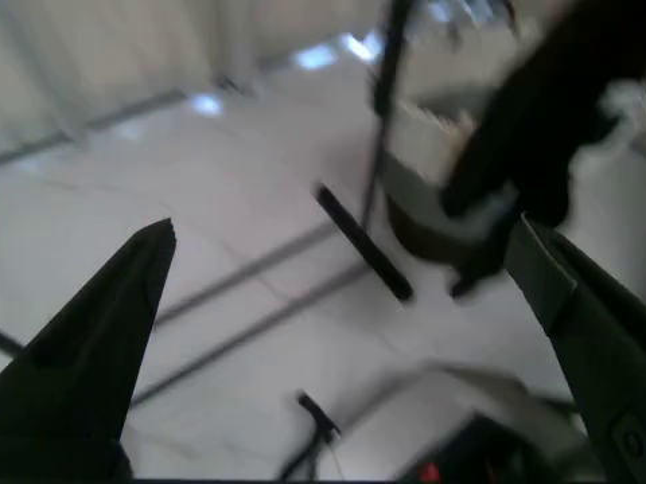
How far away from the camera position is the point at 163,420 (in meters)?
0.878

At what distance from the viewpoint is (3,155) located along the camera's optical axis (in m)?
1.215

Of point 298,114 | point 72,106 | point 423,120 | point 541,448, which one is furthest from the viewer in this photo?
point 298,114

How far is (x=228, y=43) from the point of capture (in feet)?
4.333

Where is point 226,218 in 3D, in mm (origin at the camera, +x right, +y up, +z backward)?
(-261, 63, -1180)

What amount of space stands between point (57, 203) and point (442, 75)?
1.051m

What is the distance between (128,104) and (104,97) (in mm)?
74

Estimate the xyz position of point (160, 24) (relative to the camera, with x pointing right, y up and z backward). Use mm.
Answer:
(-466, 625, -1232)

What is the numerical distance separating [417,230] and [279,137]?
578mm

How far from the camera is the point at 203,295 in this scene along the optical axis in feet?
3.436

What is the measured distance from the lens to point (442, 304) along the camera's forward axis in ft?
3.532

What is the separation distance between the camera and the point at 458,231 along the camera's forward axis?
978 millimetres

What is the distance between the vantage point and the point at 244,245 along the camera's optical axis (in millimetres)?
1136

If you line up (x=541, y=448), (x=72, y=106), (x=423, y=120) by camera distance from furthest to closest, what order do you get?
(x=72, y=106) > (x=423, y=120) > (x=541, y=448)

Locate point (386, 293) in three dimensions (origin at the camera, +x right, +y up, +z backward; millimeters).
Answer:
(157, -128, -1081)

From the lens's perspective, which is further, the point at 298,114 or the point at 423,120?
the point at 298,114

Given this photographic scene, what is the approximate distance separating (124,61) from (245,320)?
0.850 meters

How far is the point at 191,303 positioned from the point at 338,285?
35.8 centimetres

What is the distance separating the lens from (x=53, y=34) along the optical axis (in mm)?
1082

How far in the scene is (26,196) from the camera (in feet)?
3.867

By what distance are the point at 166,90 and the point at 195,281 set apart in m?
0.688

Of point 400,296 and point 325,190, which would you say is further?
point 325,190
